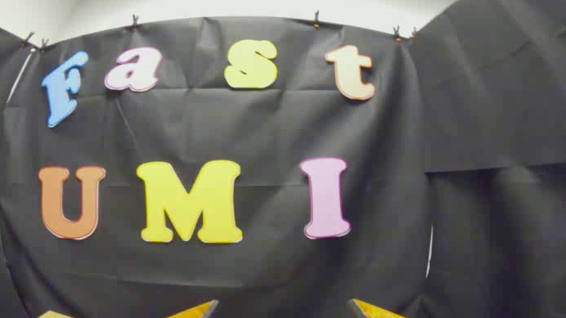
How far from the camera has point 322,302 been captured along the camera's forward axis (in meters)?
0.83

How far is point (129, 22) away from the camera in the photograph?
91.0 centimetres

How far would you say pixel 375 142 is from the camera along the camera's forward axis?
3.008ft

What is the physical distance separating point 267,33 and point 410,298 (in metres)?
1.37

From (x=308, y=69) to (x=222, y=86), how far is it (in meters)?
0.34

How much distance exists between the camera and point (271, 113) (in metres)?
0.93

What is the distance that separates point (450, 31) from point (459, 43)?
84mm

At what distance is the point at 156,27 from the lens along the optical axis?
910mm

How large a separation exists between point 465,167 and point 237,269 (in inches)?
33.76

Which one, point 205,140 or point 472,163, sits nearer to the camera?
point 472,163

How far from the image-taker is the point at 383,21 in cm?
107.3

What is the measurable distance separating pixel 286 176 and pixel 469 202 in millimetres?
630

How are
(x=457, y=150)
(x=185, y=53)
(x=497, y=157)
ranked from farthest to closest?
(x=185, y=53) > (x=457, y=150) > (x=497, y=157)

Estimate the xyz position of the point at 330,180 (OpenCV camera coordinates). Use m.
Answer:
(0.160, 0.082, 0.889)

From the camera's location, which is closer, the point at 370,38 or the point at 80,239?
the point at 80,239

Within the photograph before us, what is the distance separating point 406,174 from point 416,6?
1163mm

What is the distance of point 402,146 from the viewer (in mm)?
916

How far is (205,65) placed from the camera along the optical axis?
3.012ft

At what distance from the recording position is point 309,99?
3.093 ft

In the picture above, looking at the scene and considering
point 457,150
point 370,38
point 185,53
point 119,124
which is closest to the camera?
point 457,150

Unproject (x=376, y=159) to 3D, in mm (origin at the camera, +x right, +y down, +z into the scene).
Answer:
(341, -2, 922)

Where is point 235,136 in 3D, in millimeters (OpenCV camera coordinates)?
(-160, -91, 888)
